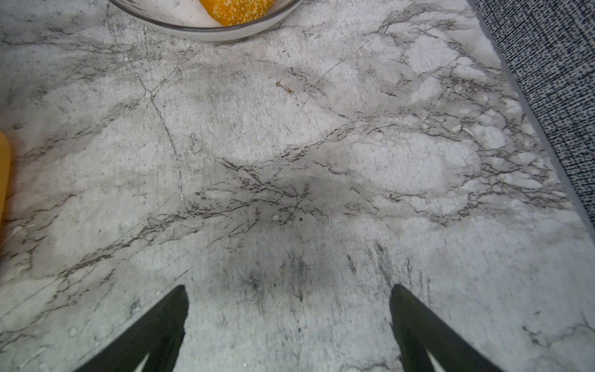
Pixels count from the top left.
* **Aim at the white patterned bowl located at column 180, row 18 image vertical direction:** Up.
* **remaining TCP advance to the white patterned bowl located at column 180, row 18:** 18cm.
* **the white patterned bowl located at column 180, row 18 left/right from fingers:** 11cm left.
